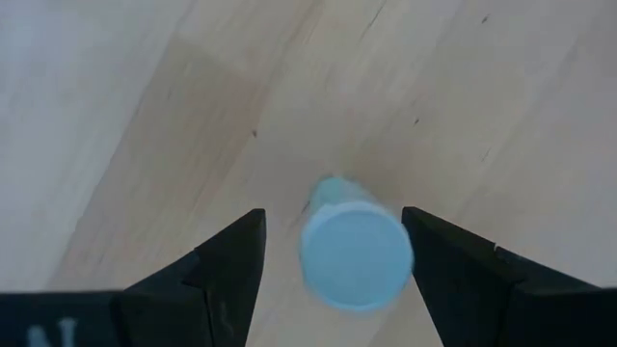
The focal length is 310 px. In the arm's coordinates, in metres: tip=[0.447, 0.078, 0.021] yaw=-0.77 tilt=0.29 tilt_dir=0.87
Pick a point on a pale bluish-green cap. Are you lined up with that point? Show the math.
Pale bluish-green cap: at (356, 253)
Where the gripper would land: (337, 223)
Gap right in the image ≈ 0.001 m
Gap up in the image ≈ 0.001 m
Image right, in the arm's axes = (cos(yaw), sin(yaw)) = (cos(-0.77), sin(-0.77)) = (0.718, -0.696)
Image up, in the arm's axes = (-sin(yaw), cos(yaw)) = (0.696, 0.718)
Move = gap right × image right + gap up × image up = 0.001 × (0.718, -0.696) + 0.001 × (0.696, 0.718) = (0.001, 0.000) m
Goal = tip + move = (0.447, 0.078) + (0.001, 0.000) = (0.448, 0.078) m
Length of the move = √(0.001² + 0.000²) = 0.001 m
Lined up (within 0.02 m)? 0.001 < 0.02, so yes
